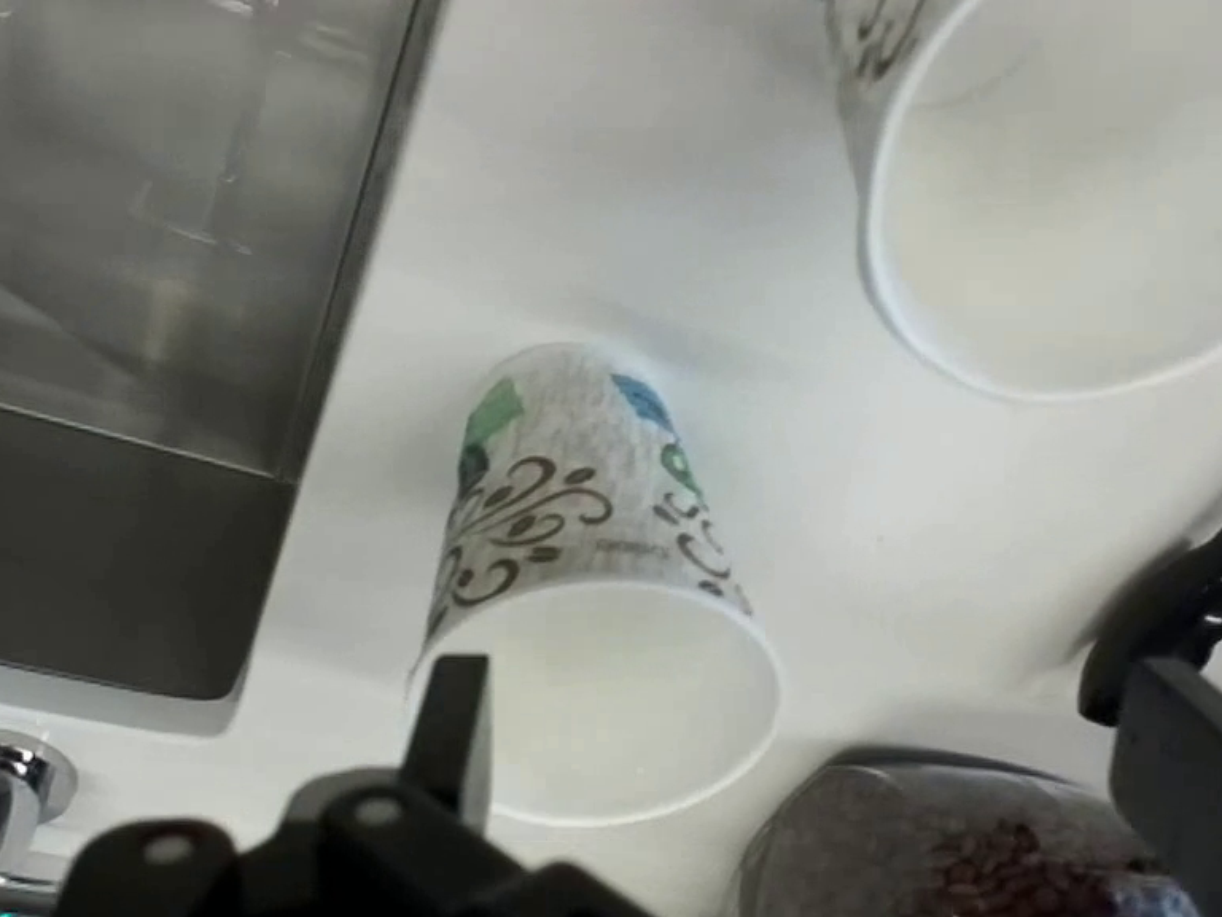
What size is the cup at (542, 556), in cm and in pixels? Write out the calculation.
Physical size ≈ 12.1 cm
Edge pixels: (477, 405), (655, 815)
Apparent size = √((655 - 477)² + (815 - 405)²) = 447 px
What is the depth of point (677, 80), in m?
0.286
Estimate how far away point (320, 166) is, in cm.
47.9
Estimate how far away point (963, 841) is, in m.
0.400
